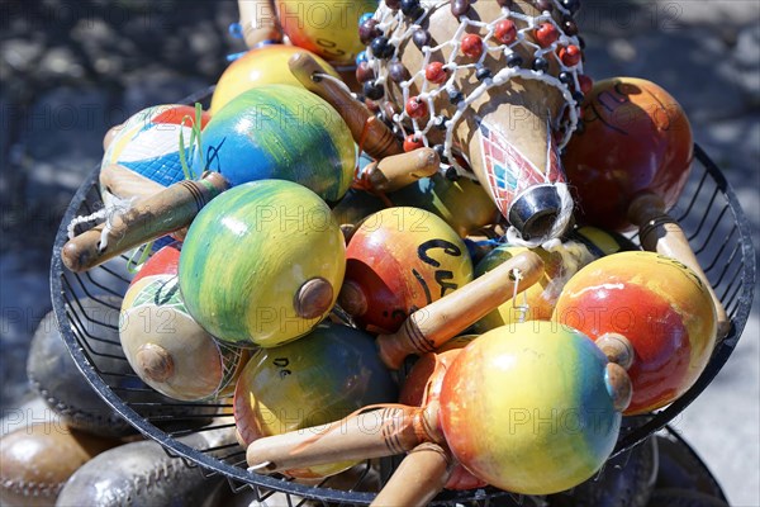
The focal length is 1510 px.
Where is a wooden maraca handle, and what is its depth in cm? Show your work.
Pixel: (345, 439)
Endpoints: (246, 459), (436, 418)
Apparent size = sqrt((436 - 246)^2 + (459 - 418)^2) = 194 px
Real size ≈ 9.1 cm
Depth = focal length * real size / apparent size = 1510 * 9.1 / 194 = 70.8 cm
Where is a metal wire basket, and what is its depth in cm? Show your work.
Pixel: (228, 460)
Endpoints: (96, 384), (750, 293)
Apparent size = sqrt((750 - 96)^2 + (384 - 293)^2) = 660 px
Real size ≈ 39.9 cm
Depth = focal length * real size / apparent size = 1510 * 39.9 / 660 = 91.3 cm
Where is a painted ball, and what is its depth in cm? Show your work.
Pixel: (530, 408)
Endpoints: (443, 378), (616, 439)
Apparent size = sqrt((616 - 443)^2 + (439 - 378)^2) = 183 px
Real size ≈ 8.2 cm
Depth = focal length * real size / apparent size = 1510 * 8.2 / 183 = 67.7 cm
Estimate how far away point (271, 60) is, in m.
0.888
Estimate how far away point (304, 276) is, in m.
0.727
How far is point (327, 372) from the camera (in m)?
0.748
